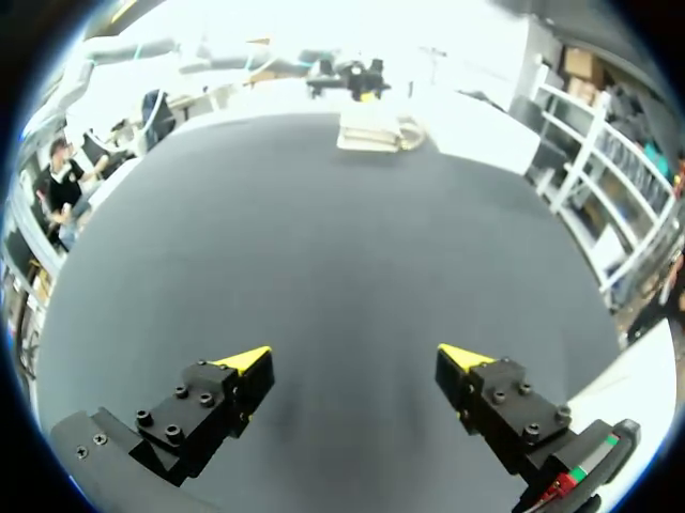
- depth of the distant bag at column 375, row 127
(in inches)
- 16.6 inches
- Pixel column 510, row 191 — depth? (in inches)
- 17.1 inches
- What's the camera depth reading for pixel column 271, row 129? (in inches)
- 20.6 inches
- From where this photo was taken, how far away is pixel column 468, row 337? (in inches)
- 8.5 inches
- How far is the distant bag at column 375, row 127 away from pixel column 510, row 191? (in inches)
- 13.9 inches
- Depth estimate for pixel column 180, row 276, please. (in inches)
- 8.9 inches
- Distance of pixel column 230, row 379 from the lens? (in inches)
- 2.8 inches
- Is pixel column 299, row 373 more in the foreground than pixel column 477, row 246? Write 1 for yes and 0 for no.
- 1
